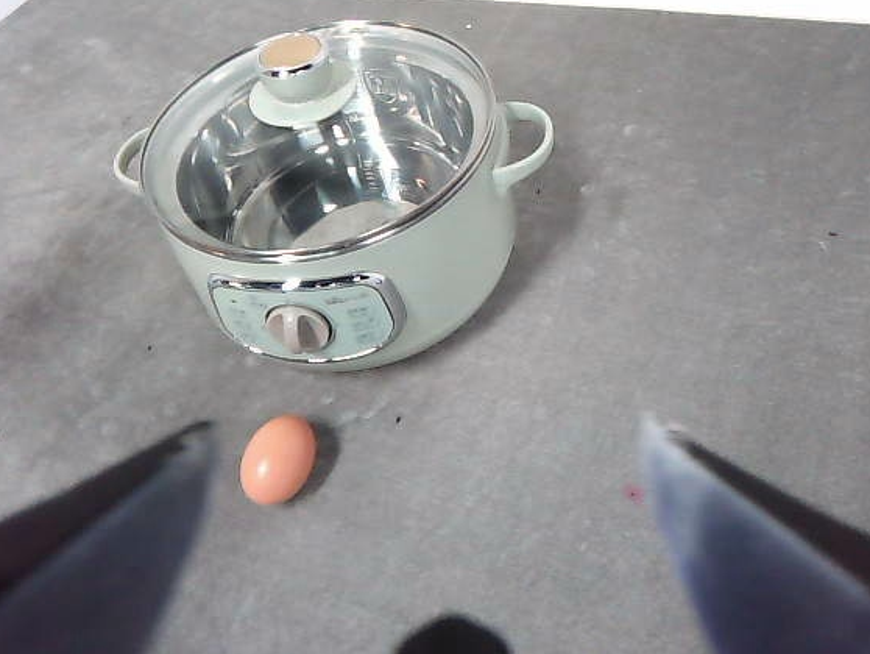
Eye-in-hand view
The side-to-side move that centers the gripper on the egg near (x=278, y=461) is 0.10 m to the left.
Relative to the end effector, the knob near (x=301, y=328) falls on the left.
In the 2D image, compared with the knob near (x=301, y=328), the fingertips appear lower.
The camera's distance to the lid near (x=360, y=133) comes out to 0.55 m.
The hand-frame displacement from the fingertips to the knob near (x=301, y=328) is 0.08 m to the left, 0.09 m down and 0.27 m forward.
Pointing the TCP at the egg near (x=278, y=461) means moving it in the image down.
